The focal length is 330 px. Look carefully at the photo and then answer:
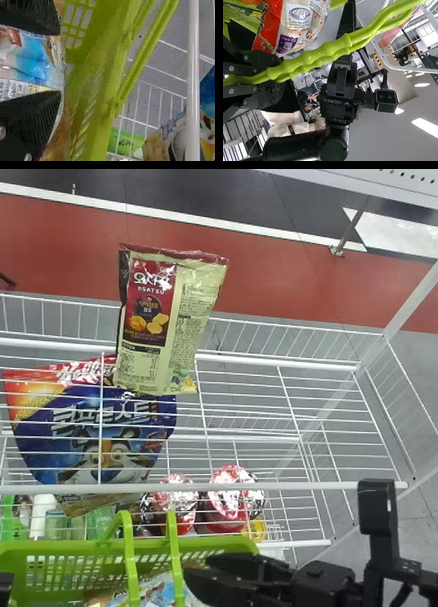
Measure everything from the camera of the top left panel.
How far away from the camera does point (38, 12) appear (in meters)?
0.164

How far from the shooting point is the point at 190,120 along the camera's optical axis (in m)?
0.271

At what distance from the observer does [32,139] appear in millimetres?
157

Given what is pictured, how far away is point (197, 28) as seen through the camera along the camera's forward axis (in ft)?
1.112

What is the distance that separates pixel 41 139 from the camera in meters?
0.162

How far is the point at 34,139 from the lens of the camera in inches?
6.24

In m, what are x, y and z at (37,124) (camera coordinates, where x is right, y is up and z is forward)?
(-0.031, -0.020, 0.159)

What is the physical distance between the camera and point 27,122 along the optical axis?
0.154 meters

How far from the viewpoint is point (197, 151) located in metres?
0.255

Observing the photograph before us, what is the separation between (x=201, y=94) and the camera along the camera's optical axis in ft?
1.609
